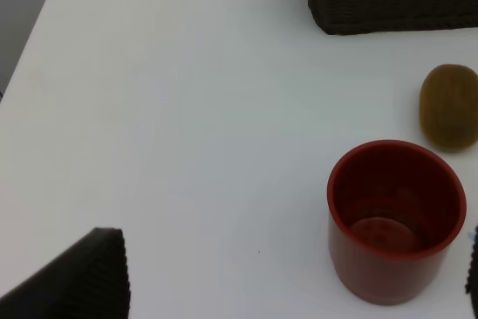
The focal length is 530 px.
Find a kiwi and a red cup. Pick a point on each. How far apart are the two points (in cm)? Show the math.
Kiwi: at (452, 105), depth ≈ 44.1 cm
Red cup: at (396, 198), depth ≈ 38.9 cm
Gap in the image plane ≈ 9.0 cm
Depth gap = 44.1 − 38.9 = 5.2 cm
Total distance = √(gap in the image plane² + depth gap²) = √(9.0² + 5.2²) = 10.4 cm
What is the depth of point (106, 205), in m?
0.431
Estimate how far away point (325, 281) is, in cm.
38.5
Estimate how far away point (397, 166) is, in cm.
36.7
